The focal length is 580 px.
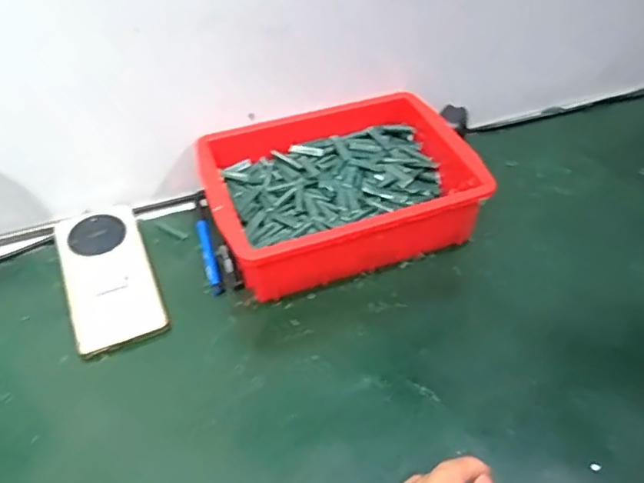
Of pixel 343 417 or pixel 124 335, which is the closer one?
pixel 343 417

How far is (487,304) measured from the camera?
1.720 feet

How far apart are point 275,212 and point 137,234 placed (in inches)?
5.37

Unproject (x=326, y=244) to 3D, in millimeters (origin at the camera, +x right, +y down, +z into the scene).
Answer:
(4, 3, 488)

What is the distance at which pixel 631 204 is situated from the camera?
623 mm

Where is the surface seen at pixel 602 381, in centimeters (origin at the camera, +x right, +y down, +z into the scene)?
(22.7, 11.4, 46.7)

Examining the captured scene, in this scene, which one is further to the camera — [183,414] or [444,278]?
[444,278]

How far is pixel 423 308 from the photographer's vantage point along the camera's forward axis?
516 mm

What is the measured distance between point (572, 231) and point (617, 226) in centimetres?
4.9

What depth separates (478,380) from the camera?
466 millimetres

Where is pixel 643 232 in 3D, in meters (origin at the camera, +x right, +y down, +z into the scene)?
(0.334, -0.009, 0.599)

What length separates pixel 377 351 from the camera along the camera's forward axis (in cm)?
48.2

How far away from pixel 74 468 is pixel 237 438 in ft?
0.382

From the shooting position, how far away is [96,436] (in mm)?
431

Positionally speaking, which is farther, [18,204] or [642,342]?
[18,204]

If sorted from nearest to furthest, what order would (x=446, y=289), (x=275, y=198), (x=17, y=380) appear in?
(x=17, y=380), (x=446, y=289), (x=275, y=198)

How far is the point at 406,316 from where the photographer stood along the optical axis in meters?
0.508

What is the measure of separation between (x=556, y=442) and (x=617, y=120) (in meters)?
0.462

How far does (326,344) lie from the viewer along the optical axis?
0.488m

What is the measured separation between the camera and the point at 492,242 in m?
0.577

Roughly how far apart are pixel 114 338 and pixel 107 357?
17 millimetres

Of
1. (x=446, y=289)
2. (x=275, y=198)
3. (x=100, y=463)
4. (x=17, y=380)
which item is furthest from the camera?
(x=275, y=198)
